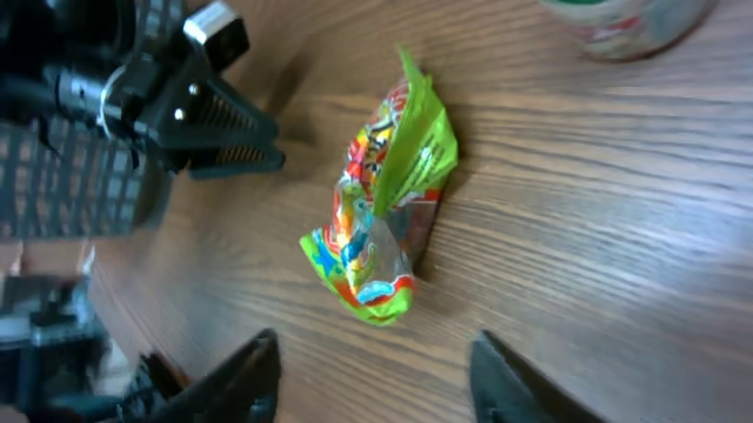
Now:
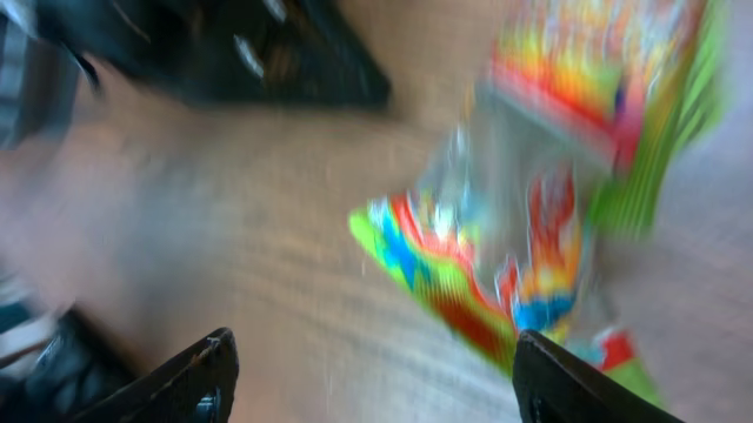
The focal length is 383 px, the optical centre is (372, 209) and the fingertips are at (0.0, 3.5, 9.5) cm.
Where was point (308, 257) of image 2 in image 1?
[294, 282]
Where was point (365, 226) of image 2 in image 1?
[309, 244]
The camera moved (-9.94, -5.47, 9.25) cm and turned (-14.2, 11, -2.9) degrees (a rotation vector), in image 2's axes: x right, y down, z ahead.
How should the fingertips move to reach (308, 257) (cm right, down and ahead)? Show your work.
Same point in image 1: (294, 282)
Lens distortion: small
Corrected for the turn = (294, 282) rotated by (14.2, -11, 2.9) degrees = (213, 181)
Parallax in x = 213 - 308 = -95 px
Pixels from centre = 213 - 372 = -159 px
Depth = (focal length × move right - pixels from centre × move ahead) / parallax = (383 × (-9.94) - (-159) × 9.25) / (-95) = (-3807.02 - (-1470.75)) / (-95) = -2336.27 / (-95) = 24.6 cm
Right of the camera = (x - centre x) × depth / focal length = (308 - 372) × 24.6 / 383 = -4.1 cm
Down from the camera = (y - centre y) × depth / focal length = (257 - 209) × 24.6 / 383 = 3.1 cm
From the fingertips = (right, down, depth) - fingertips = (-4.1, 3.1, 24.6) - (0.0, 3.5, 9.5) = (-4.1, -0.4, 15.1) cm
Between the fingers? no
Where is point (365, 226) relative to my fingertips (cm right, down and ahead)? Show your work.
Same point in image 1: (309, 244)
Lens distortion: small
Corrected for the turn = (309, 244) rotated by (14.2, -11, 2.9) degrees = (229, 142)
Parallax in x = 229 - 365 = -136 px
Pixels from centre = 229 - 372 = -143 px
Depth = (focal length × move right - pixels from centre × move ahead) / parallax = (383 × (-9.94) - (-143) × 9.25) / (-136) = (-3807.02 - (-1322.75)) / (-136) = -2484.27 / (-136) = 18.3 cm
Right of the camera = (x - centre x) × depth / focal length = (365 - 372) × 18.3 / 383 = -0.3 cm
Down from the camera = (y - centre y) × depth / focal length = (226 - 209) × 18.3 / 383 = 0.8 cm
From the fingertips = (right, down, depth) - fingertips = (-0.3, 0.8, 18.3) - (0.0, 3.5, 9.5) = (-0.3, -2.7, 8.8) cm
Between the fingers? no
